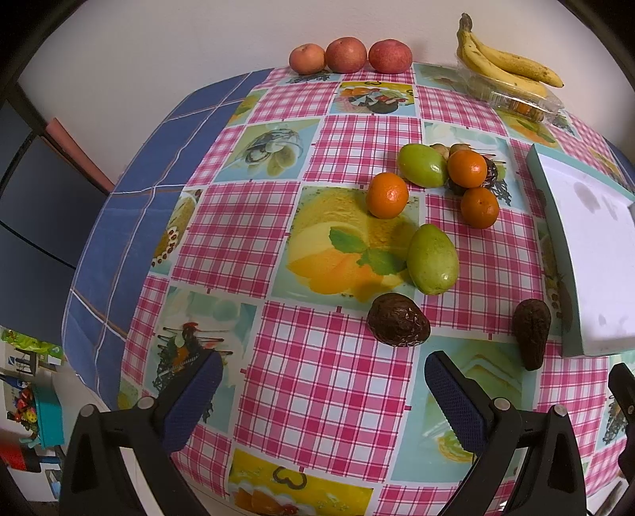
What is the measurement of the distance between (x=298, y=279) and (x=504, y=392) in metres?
0.20

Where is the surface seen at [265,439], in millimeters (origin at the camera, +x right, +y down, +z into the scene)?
(-44, 125, 158)

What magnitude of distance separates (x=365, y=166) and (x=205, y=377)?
0.767 ft

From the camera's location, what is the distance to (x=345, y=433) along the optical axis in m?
0.15

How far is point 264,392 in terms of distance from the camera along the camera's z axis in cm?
17.2

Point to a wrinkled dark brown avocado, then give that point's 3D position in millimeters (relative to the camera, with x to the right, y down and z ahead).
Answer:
(398, 319), at (48, 25, 147)

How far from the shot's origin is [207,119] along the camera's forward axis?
1.155 feet

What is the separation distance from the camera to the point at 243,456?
154 mm

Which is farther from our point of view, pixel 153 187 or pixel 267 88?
pixel 267 88

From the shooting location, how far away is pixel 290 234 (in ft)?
0.72

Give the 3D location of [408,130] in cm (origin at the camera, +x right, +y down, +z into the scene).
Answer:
(10.4, -17.8, 24.0)

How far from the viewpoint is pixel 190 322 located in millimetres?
207

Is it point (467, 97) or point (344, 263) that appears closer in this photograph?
point (344, 263)

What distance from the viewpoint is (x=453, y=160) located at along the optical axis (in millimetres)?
166

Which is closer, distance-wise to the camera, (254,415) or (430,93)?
(254,415)

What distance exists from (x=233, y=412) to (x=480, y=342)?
205mm

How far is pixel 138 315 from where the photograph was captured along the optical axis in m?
0.22

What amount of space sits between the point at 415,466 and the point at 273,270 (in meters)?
0.20

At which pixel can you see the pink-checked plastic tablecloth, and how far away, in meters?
(317, 357), 0.177 meters
